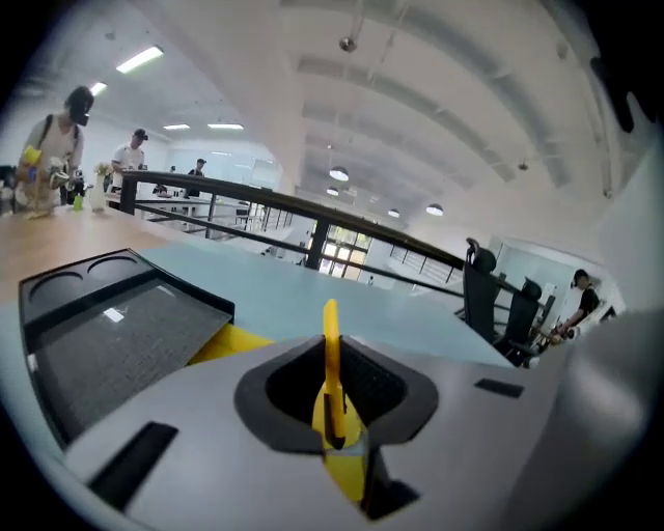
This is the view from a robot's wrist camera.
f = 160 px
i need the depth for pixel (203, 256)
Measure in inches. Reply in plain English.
The depth of pixel (203, 256) is 16 inches.
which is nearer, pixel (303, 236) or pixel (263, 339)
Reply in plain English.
Between pixel (303, 236) and pixel (263, 339), the lens is nearest to pixel (263, 339).
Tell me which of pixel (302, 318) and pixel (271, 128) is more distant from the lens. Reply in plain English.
Given pixel (302, 318) and pixel (271, 128), the farther one from the lens is pixel (271, 128).
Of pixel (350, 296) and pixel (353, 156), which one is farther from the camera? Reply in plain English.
Out of pixel (353, 156) and pixel (350, 296), the one further from the camera is pixel (353, 156).
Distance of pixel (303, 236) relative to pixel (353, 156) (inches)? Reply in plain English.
Measured in 3D, the distance from pixel (353, 156) to pixel (303, 236) is 161 inches.
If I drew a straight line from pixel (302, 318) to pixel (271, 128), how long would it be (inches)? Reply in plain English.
The Euclidean distance from pixel (302, 318) to pixel (271, 128) measures 147 inches.
